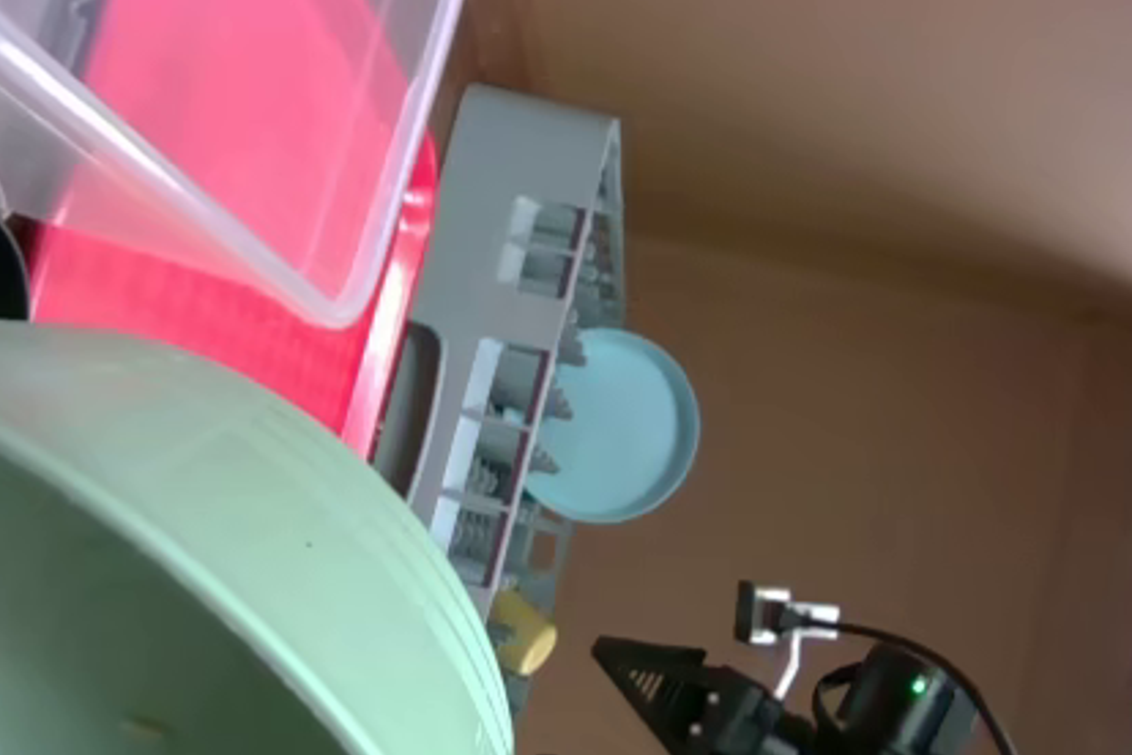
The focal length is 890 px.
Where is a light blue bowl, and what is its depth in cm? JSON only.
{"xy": [624, 444], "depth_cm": 83.9}
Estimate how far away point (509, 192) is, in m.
0.558
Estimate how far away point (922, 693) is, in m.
0.536
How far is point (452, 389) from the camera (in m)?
0.554
